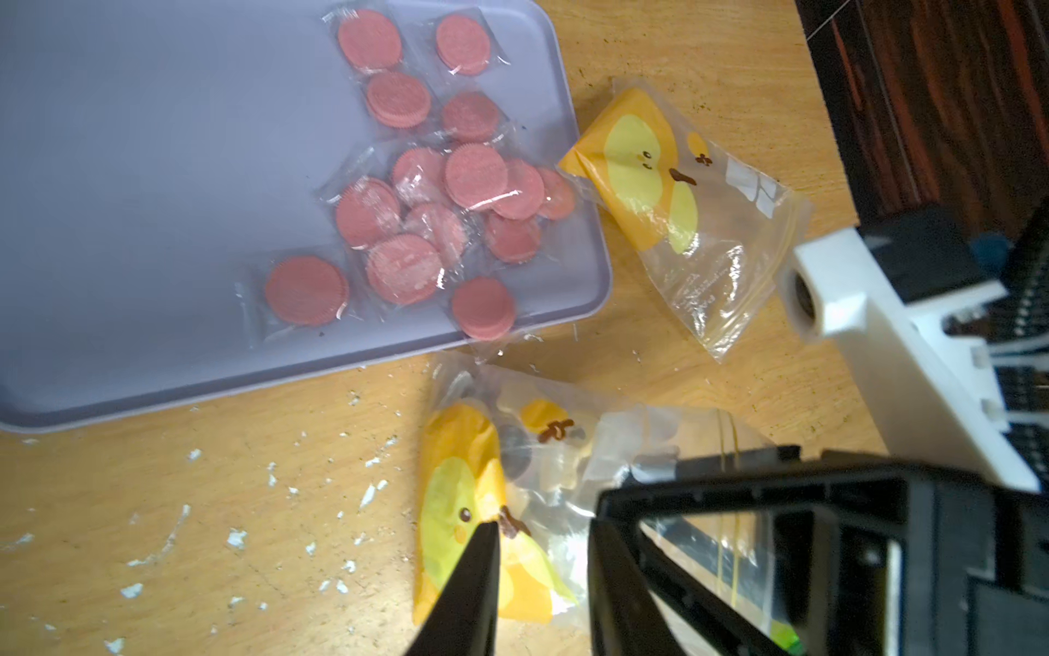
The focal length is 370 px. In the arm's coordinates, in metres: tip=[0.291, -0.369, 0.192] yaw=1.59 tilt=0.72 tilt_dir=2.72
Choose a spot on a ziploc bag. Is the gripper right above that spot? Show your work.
Ziploc bag: pixel (712, 222)
Where the gripper would land: (465, 467)
Error right in the image ≈ 0.184 m
Error up in the image ≈ 0.159 m
Image right, in the arm's axes = (cos(yaw), sin(yaw)) = (cos(1.59), sin(1.59)) = (-0.019, 1.000)
Image up, in the arm's axes = (-sin(yaw), cos(yaw)) = (-1.000, -0.019)
Move = error right * image right + error up * image up = 0.184 * (-0.019, 1.000) + 0.159 * (-1.000, -0.019) = (-0.162, 0.181) m
New position = tip + move = (0.291, -0.369) + (-0.162, 0.181) = (0.129, -0.188) m
Distance to move = sqrt((-0.162)^2 + 0.181^2) = 0.243 m
Lined up (within 0.02 m)? 0.243 >= 0.02, so no
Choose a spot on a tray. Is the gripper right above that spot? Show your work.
Tray: pixel (183, 117)
Where the gripper would land: (465, 467)
Error right in the image ≈ -0.173 m
Error up in the image ≈ 0.200 m
Image right, in the arm's axes = (cos(yaw), sin(yaw)) = (cos(1.59), sin(1.59)) = (-0.019, 1.000)
Image up, in the arm's axes = (-sin(yaw), cos(yaw)) = (-1.000, -0.019)
Move = error right * image right + error up * image up = -0.173 * (-0.019, 1.000) + 0.200 * (-1.000, -0.019) = (-0.197, -0.177) m
New position = tip + move = (0.291, -0.369) + (-0.197, -0.177) = (0.094, -0.546) m
Distance to move = sqrt((-0.197)^2 + (-0.177)^2) = 0.265 m
Lined up (within 0.02 m)? 0.265 >= 0.02, so no
